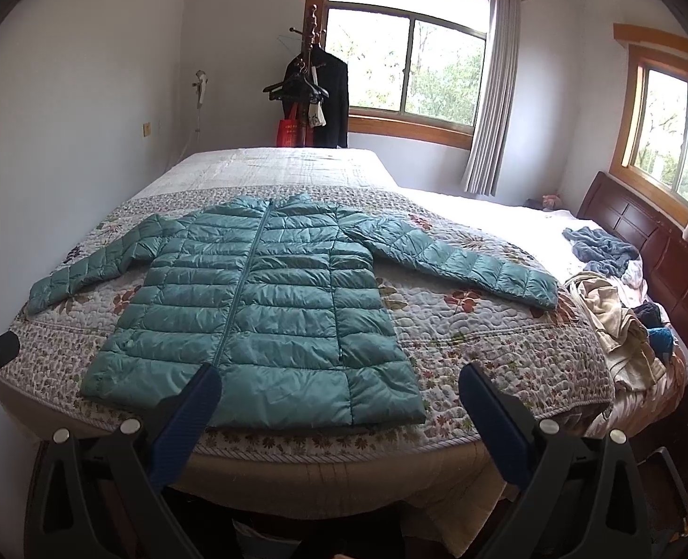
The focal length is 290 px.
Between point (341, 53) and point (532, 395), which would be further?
point (341, 53)

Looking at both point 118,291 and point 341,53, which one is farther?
point 341,53

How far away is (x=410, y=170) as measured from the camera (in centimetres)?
222.0

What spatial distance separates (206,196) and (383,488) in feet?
2.79

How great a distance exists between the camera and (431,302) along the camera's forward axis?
1.534 ft

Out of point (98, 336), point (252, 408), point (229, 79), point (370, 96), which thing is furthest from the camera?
point (370, 96)

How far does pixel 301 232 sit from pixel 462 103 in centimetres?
229.0

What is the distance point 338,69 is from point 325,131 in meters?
0.46

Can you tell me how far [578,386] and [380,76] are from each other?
234.4 centimetres

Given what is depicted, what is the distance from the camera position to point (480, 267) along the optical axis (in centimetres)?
53.3

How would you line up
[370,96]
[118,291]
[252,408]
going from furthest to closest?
[370,96], [118,291], [252,408]

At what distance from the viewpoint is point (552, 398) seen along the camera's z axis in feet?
1.01

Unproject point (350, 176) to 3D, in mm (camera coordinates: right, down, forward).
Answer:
(24, -377, 1007)

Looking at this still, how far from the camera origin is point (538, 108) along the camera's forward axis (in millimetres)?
1817

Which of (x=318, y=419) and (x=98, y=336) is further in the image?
(x=98, y=336)

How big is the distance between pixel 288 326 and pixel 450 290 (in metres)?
0.29

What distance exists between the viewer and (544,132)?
195.5cm

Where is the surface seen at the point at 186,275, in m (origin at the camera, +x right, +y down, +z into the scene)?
(-0.267, -0.008, 0.438)

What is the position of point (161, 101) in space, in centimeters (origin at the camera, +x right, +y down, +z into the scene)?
(-128.6, -128.3, 145.1)

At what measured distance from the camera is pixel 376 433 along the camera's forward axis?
282mm

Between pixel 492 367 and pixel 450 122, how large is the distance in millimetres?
2379

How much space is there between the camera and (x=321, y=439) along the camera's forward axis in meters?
0.27

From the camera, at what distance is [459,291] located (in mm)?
489
